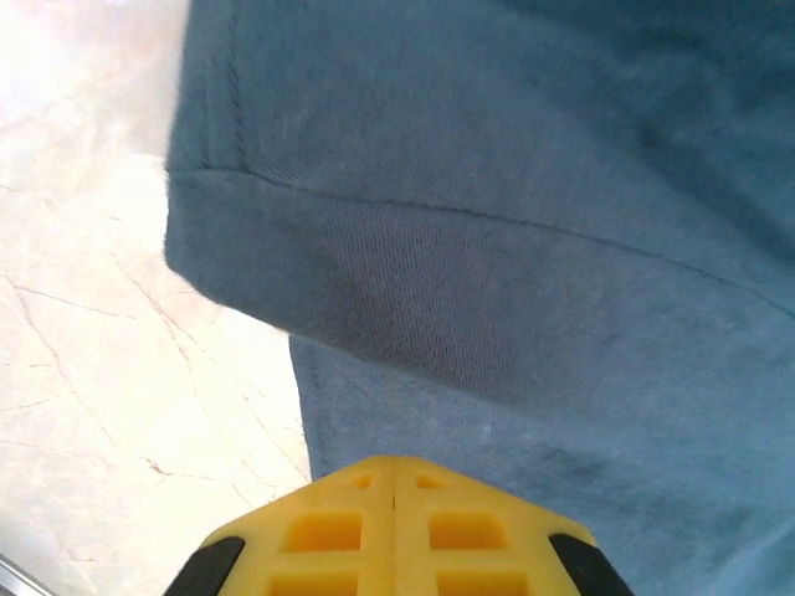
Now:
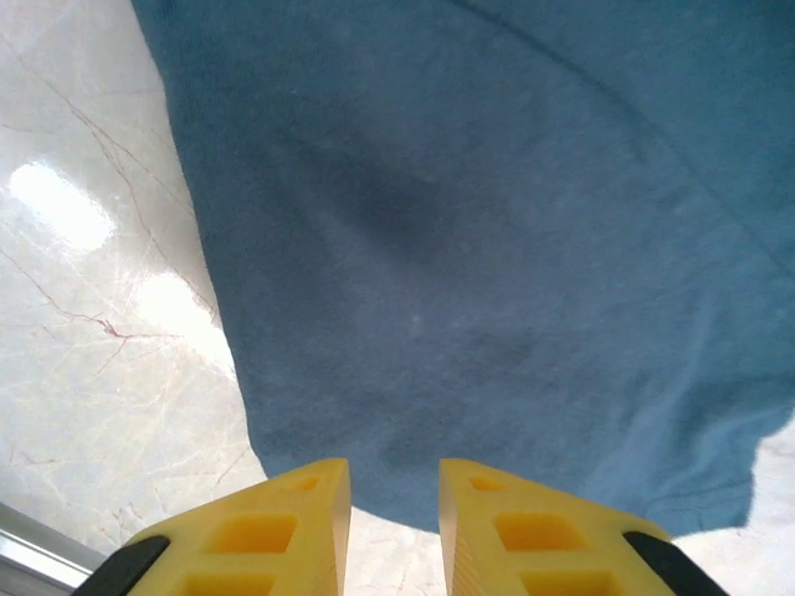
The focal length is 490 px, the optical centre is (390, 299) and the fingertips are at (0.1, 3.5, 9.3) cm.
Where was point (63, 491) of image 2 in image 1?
[96, 584]
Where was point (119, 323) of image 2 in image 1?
[164, 463]
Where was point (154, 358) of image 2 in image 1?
[188, 492]
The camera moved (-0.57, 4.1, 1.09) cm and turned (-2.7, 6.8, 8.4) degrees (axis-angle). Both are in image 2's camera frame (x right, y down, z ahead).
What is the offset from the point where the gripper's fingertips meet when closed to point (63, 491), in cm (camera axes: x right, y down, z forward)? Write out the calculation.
In image 1: (96, 584)
Lens distortion: small
Corrected for the turn = (96, 584) rotated by (2.7, -6.8, -8.4) degrees = (68, 620)
Parallax in y = 620 − 491 = 129 px
Pixels from centre = 620 − 299 = 321 px
Depth = (focal length × move down − pixels from centre × move ahead) / parallax = (490 × 4.1 − 321 × 1.09) / 129 = (2009 − 349.89) / 129 = 1659.11 / 129 = 12.9 cm
Right of the camera = (x − centre x) × depth / focal length = (63 − 390) × 12.9 / 490 = -8.6 cm
Down from the camera = (y − centre y) × depth / focal length = (491 − 299) × 12.9 / 490 = 5.1 cm
Offset = (right, down, depth) − fingertips = (-8.6, 5.1, 12.9) − (0.1, 3.5, 9.3) = (-8.7, 1.6, 3.6) cm
Is that point where the fingertips would close? no
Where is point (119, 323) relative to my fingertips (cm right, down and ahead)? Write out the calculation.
In image 1: (164, 463)
Lens distortion: small
Corrected for the turn = (164, 463) rotated by (2.7, -6.8, -8.4) degrees = (121, 484)
Parallax in y = 484 − 323 = 161 px
Pixels from centre = 484 − 299 = 185 px
Depth = (focal length × move down − pixels from centre × move ahead) / parallax = (490 × 4.1 − 185 × 1.09) / 161 = (2009 − 201.65) / 161 = 1807.35 / 161 = 11.2 cm
Right of the camera = (x − centre x) × depth / focal length = (119 − 390) × 11.2 / 490 = -6.2 cm
Down from the camera = (y − centre y) × depth / focal length = (323 − 299) × 11.2 / 490 = 0.5 cm
Offset = (right, down, depth) − fingertips = (-6.2, 0.5, 11.2) − (0.1, 3.5, 9.3) = (-6.3, -3.0, 1.9) cm
Is that point where the fingertips would close? no
